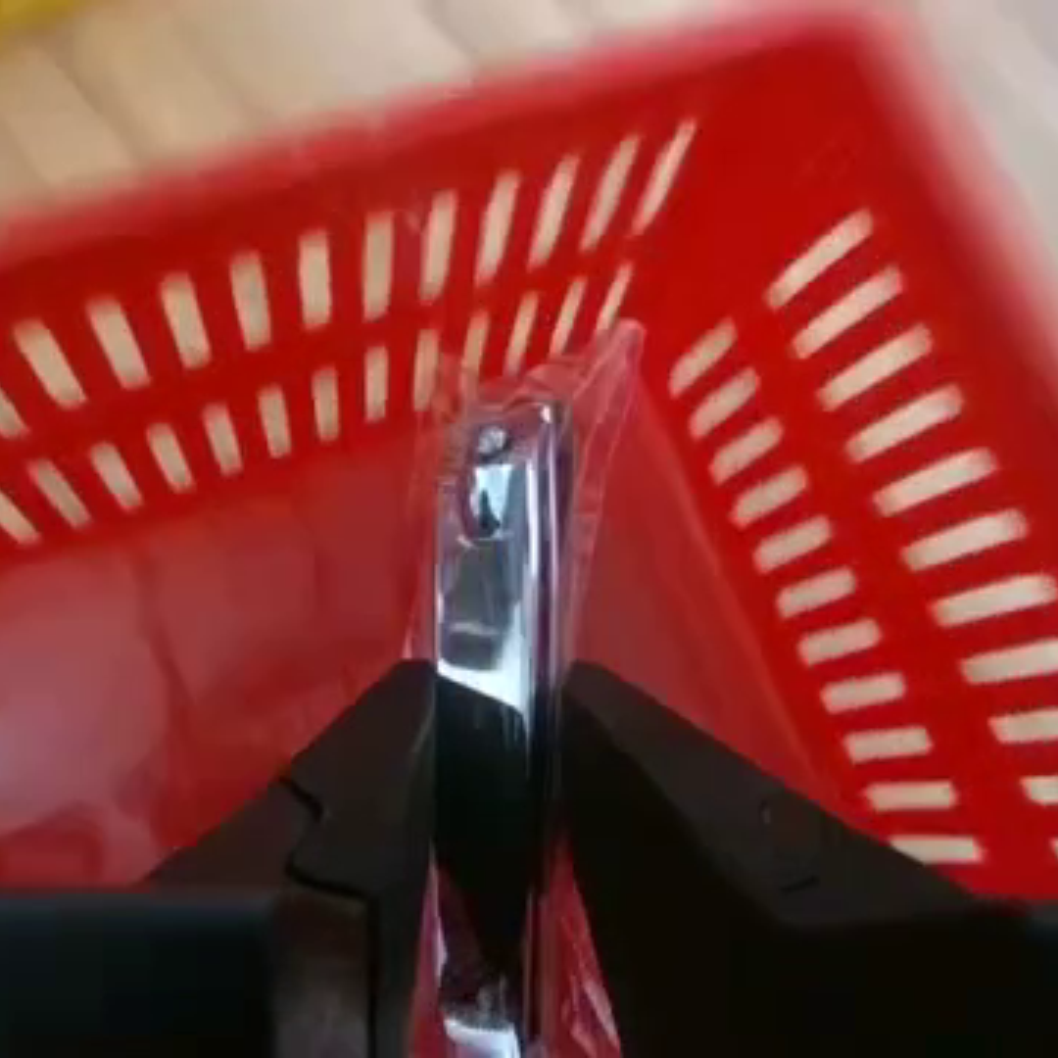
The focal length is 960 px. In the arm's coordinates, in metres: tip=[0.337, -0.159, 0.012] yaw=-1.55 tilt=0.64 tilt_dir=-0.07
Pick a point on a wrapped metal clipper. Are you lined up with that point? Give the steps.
Wrapped metal clipper: pixel (492, 601)
Going straight down, the gripper lands at: (517, 697)
Gap right in the image ≈ -0.004 m
Gap up in the image ≈ 0.009 m
Image right, in the arm's axes = (cos(yaw), sin(yaw)) = (cos(-1.55), sin(-1.55)) = (0.021, -1.000)
Image up, in the arm's axes = (-sin(yaw), cos(yaw)) = (1.000, 0.021)
Move = gap right · image right + gap up · image up = -0.004 · (0.021, -1.000) + 0.009 · (1.000, 0.021) = (0.009, 0.004) m
Target = tip + move = (0.337, -0.159) + (0.009, 0.004) = (0.346, -0.155) m
Length of the move = √(0.009² + 0.004²) = 0.010 m
Lined up (within 0.02 m)? 0.010 < 0.02, so yes
